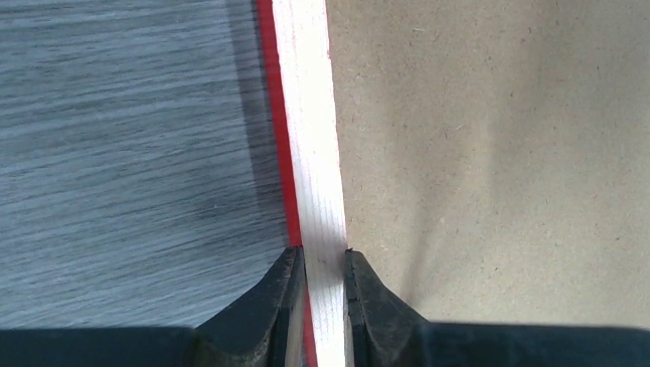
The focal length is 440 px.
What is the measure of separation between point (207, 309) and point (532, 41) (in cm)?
15.4

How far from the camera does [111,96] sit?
0.420ft

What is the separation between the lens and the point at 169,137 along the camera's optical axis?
5.37 inches

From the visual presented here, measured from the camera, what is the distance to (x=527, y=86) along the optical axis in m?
0.165

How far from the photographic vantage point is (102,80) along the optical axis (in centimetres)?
12.6

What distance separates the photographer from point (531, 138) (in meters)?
0.172

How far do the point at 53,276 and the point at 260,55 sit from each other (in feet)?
0.312

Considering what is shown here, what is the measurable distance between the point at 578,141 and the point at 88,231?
18.8 cm

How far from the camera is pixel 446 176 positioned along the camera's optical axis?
0.534 feet

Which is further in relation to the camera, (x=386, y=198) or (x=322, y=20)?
(x=386, y=198)

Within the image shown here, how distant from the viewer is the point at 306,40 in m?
0.130

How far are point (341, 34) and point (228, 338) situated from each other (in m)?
0.098

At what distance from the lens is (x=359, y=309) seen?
9.0 centimetres

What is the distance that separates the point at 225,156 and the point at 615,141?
16.5 centimetres

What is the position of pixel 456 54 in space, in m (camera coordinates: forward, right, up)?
(0.151, 0.045, 0.044)

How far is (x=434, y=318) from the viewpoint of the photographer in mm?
181

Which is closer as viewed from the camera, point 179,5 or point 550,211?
point 179,5

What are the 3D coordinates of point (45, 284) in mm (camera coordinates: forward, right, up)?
(135, -88, -32)

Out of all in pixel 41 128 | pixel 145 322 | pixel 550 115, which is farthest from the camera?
pixel 550 115

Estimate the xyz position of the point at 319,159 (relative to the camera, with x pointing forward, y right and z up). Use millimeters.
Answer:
(137, -2, 7)

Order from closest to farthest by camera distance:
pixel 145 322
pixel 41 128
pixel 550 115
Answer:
pixel 41 128 < pixel 145 322 < pixel 550 115

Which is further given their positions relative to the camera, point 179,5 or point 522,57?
point 522,57

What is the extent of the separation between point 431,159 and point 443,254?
0.134 feet
